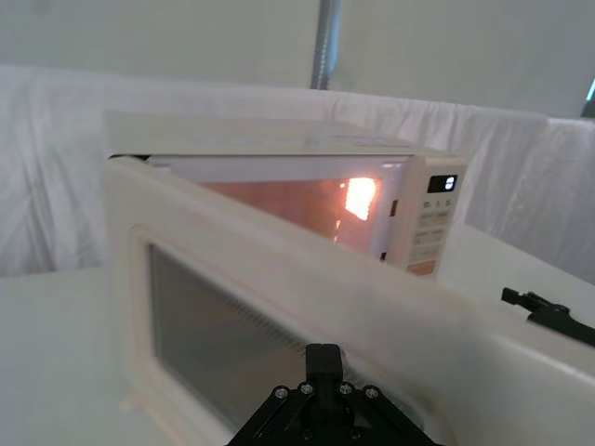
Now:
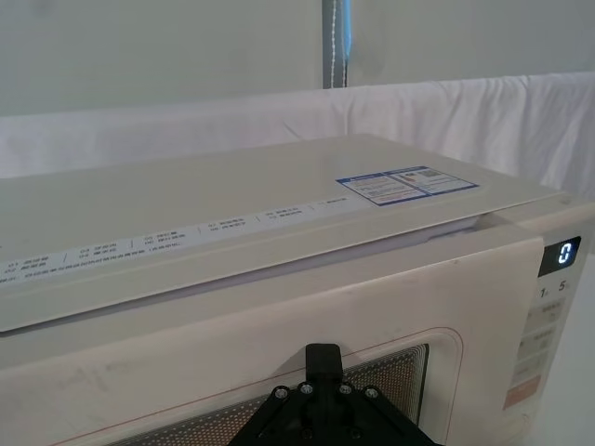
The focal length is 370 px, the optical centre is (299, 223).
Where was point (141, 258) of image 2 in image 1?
[248, 143]
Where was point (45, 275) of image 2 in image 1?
[206, 142]
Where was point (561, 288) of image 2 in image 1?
[447, 204]
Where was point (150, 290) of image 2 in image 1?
[262, 150]
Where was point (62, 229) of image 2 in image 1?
[190, 131]
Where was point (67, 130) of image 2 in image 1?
[142, 87]
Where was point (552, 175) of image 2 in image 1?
[468, 179]
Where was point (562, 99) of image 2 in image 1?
[478, 125]
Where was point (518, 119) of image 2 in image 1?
[447, 133]
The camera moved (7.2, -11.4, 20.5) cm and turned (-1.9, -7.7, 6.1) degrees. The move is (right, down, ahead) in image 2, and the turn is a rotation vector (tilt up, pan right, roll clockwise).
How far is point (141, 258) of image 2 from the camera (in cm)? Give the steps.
Match in image 1: (248, 143)
Lens distortion: small
Corrected for the turn = (248, 143) rotated by (1.9, 7.7, -6.1) degrees = (289, 134)
Parallax in x = 289 - 141 = 148 px
Pixels from centre = 289 - 299 = -10 px
Depth = (focal length × move right - pixels from centre × move ahead) / parallax = (370 × 7.2 - (-10) × 20.5) / 148 = (2664 - (-205)) / 148 = 2869 / 148 = 19.4 cm
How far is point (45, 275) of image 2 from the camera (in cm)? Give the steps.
Match in image 1: (206, 142)
Lens distortion: small
Corrected for the turn = (206, 142) rotated by (1.9, 7.7, -6.1) degrees = (248, 139)
Parallax in x = 248 - 45 = 203 px
Pixels from centre = 248 - 299 = -51 px
Depth = (focal length × move right - pixels from centre × move ahead) / parallax = (370 × 7.2 - (-51) × 20.5) / 203 = (2664 - (-1045.5)) / 203 = 3709.5 / 203 = 18.3 cm
